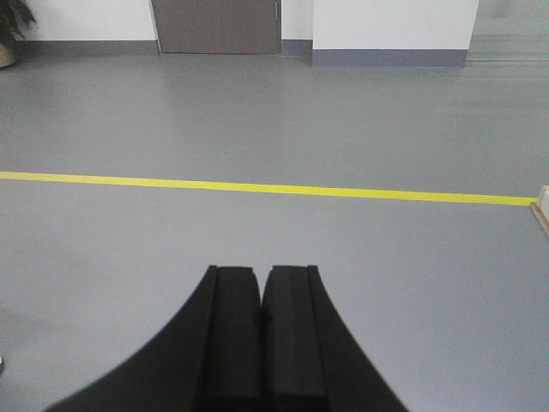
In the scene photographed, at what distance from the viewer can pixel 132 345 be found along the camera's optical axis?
1124 mm

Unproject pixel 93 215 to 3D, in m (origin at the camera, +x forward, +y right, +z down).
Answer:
(1.606, -0.639, 0.110)

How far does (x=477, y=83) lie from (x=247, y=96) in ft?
4.297

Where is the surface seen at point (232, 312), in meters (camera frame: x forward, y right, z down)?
(0.119, -0.009, 0.035)

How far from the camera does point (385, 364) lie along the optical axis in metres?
1.039

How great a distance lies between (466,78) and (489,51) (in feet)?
1.772

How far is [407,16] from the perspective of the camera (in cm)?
257.7

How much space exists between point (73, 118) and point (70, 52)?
4.172 ft

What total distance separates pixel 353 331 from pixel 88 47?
9.969 feet

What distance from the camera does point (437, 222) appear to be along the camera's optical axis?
1462 mm

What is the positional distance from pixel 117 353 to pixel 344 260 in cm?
70.0

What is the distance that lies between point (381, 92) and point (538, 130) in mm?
795

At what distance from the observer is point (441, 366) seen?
102.9 centimetres

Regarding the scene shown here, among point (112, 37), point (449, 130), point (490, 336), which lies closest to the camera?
point (490, 336)

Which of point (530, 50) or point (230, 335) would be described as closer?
point (230, 335)

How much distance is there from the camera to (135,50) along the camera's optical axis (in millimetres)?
3229

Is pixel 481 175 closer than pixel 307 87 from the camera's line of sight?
Yes

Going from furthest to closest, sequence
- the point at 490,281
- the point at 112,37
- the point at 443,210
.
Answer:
the point at 112,37 → the point at 443,210 → the point at 490,281

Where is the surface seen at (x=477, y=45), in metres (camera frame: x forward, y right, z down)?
(2.943, 1.470, -0.975)

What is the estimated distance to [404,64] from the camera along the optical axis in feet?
8.938

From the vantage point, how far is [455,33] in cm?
257.9

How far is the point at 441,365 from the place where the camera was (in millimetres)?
1033

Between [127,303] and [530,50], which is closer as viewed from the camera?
[127,303]
